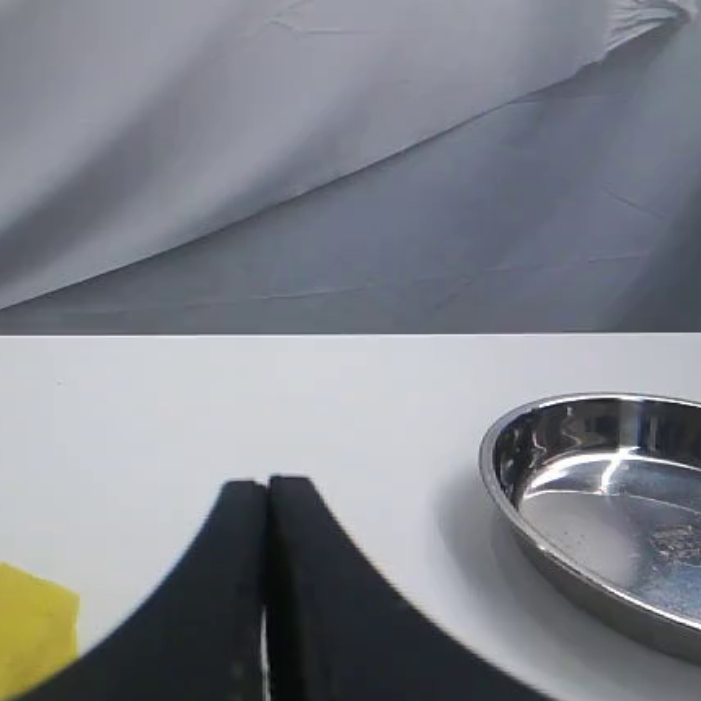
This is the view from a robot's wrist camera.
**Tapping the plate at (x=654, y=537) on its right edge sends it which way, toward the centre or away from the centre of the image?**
Toward the centre.

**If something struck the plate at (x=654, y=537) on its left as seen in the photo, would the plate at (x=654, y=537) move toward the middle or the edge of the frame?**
The edge.

